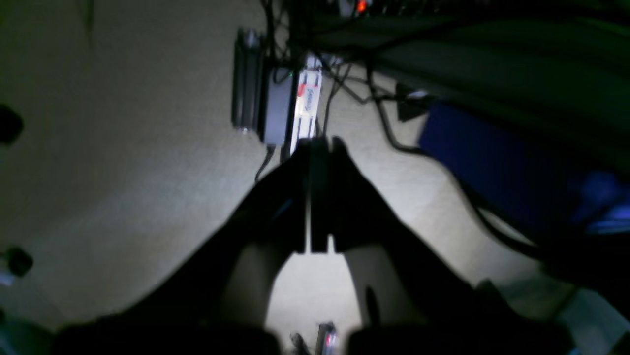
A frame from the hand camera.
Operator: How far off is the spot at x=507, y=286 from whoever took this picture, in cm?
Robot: The spot at x=507, y=286 sits about 153.5 centimetres away.
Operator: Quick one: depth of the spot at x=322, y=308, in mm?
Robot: It's about 1195 millimetres away.
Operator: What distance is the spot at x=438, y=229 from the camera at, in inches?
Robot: It's 44.9 inches away.
